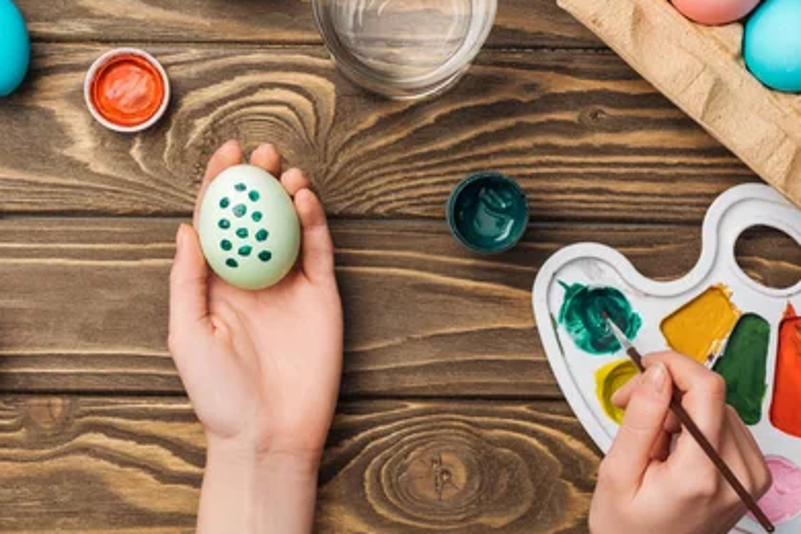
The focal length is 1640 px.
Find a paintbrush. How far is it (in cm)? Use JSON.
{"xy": [697, 434], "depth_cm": 68.5}
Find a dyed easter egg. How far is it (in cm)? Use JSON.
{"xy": [249, 229], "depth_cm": 72.0}
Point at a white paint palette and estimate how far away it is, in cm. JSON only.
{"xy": [781, 374], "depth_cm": 77.8}
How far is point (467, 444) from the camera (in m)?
0.78
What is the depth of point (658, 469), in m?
0.70
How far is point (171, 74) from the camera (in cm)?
77.9
